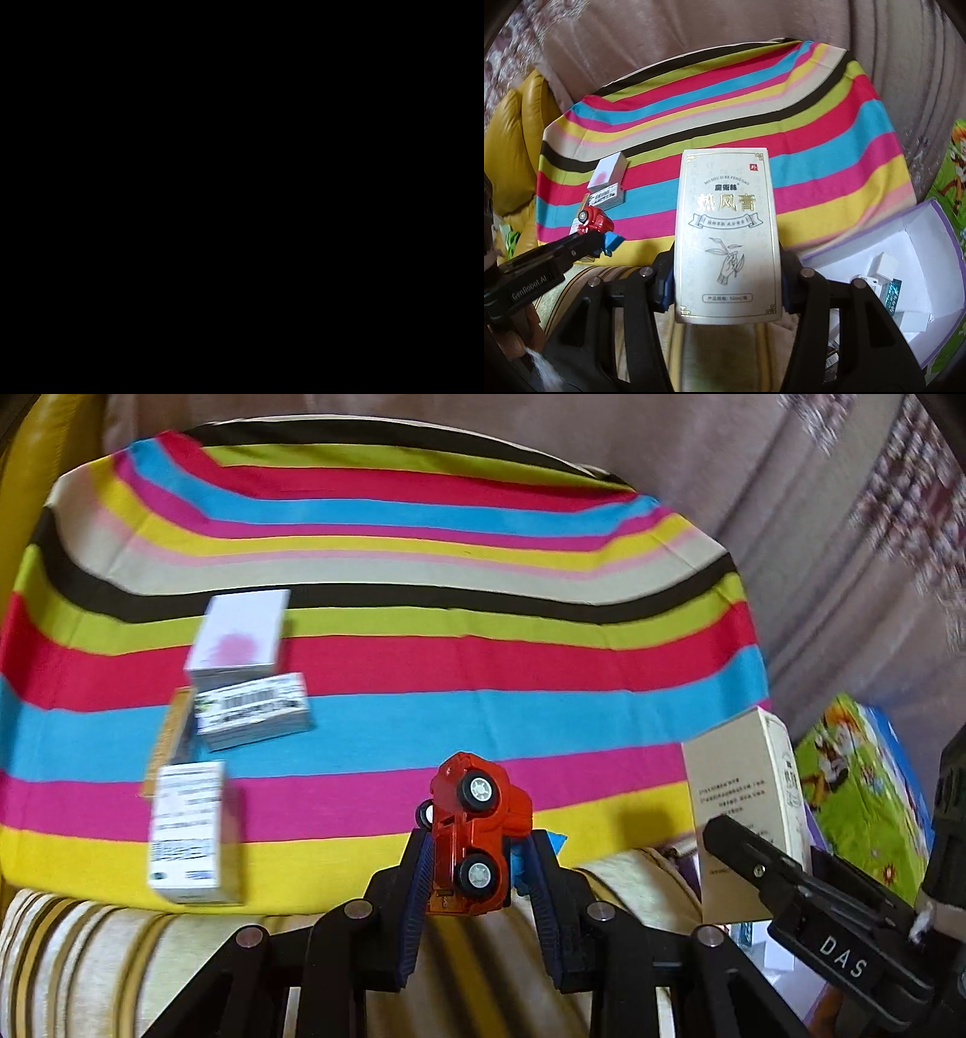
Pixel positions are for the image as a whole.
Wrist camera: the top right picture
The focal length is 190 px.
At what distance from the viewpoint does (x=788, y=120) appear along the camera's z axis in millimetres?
356

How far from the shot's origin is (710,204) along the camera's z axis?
92 millimetres

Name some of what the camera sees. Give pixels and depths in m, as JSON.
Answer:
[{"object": "hand-and-leaf drawing", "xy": [729, 263], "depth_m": 0.080}]

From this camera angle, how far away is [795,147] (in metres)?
0.30

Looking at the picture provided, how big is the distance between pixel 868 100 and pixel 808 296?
1.065ft

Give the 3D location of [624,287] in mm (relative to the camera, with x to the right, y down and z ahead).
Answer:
(-48, 46, 67)

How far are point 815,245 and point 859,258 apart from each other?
15.3 cm

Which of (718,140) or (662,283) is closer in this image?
(662,283)

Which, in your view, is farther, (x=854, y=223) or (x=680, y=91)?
(x=680, y=91)

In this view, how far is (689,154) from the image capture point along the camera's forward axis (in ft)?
0.34

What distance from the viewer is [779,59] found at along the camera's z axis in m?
0.48

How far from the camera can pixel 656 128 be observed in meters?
0.45

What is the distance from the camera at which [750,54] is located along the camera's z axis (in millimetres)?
489

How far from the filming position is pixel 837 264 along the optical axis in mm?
259

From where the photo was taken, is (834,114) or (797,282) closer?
(797,282)

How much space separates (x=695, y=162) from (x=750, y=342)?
13.0 cm

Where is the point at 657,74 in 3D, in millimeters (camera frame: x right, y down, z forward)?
(-246, -397, 526)

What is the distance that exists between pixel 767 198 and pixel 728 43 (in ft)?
2.10
